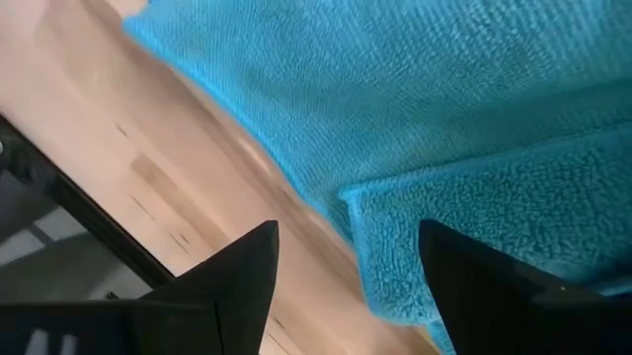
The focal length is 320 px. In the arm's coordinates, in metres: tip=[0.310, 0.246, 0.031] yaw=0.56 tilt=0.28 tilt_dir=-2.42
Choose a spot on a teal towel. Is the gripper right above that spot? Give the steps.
Teal towel: at (431, 108)
Spot straight below the gripper: (363, 199)
Offset right in the picture ≈ 0.022 m
Offset up in the picture ≈ 0.037 m
Picture right, in the arm's axes = (cos(yaw), sin(yaw)) = (cos(0.56), sin(0.56)) = (0.847, 0.531)
Picture up, in the arm's axes = (-sin(yaw), cos(yaw)) = (-0.531, 0.847)
Move = offset right * picture right + offset up * picture up = 0.022 * (0.847, 0.531) + 0.037 * (-0.531, 0.847) = (-0.001, 0.043) m
Target = tip + move = (0.310, 0.246) + (-0.001, 0.043) = (0.309, 0.289) m
Distance to move = sqrt((-0.001)^2 + 0.043^2) = 0.043 m
Lined up (within 0.02 m)? 0.043 >= 0.02, so no
